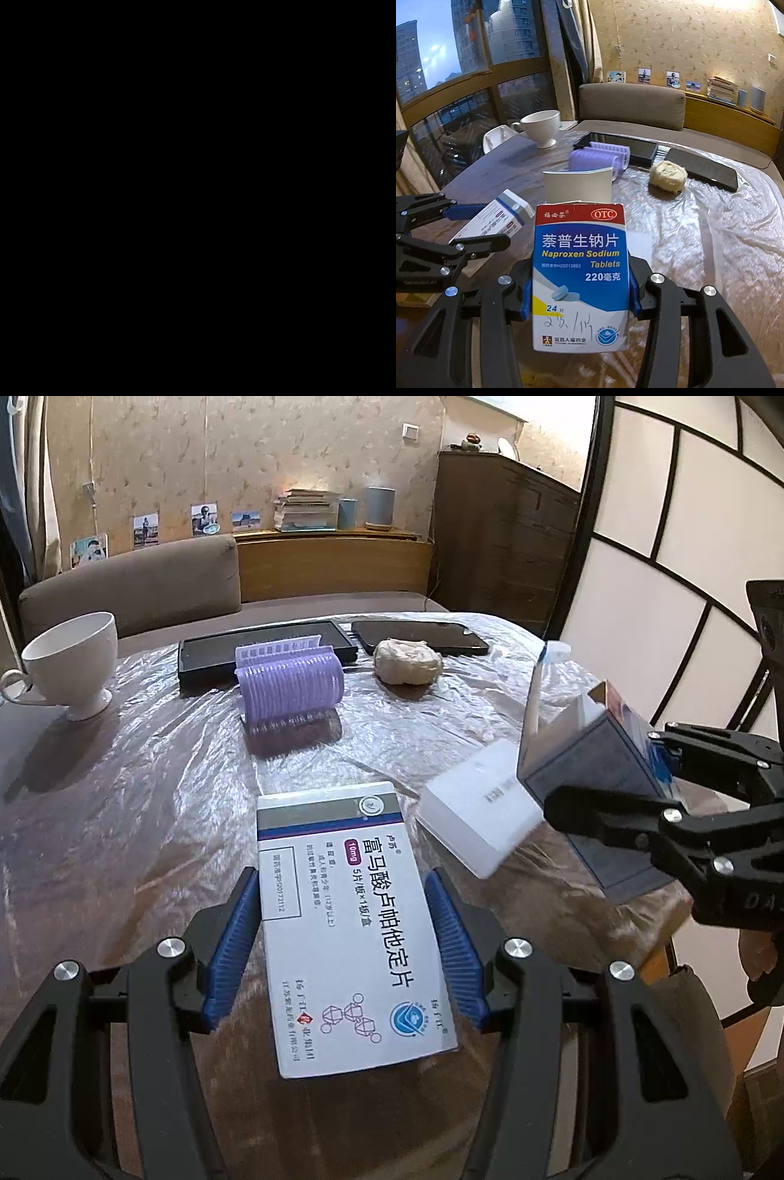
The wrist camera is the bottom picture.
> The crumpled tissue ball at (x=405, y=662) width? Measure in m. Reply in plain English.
The crumpled tissue ball at (x=405, y=662): about 0.055 m.
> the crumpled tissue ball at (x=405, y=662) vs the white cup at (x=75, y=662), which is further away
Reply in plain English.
The crumpled tissue ball.
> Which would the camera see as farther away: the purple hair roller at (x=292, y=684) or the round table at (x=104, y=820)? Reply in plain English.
My answer is the purple hair roller.
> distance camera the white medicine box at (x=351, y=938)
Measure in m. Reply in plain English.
That's 0.094 m.
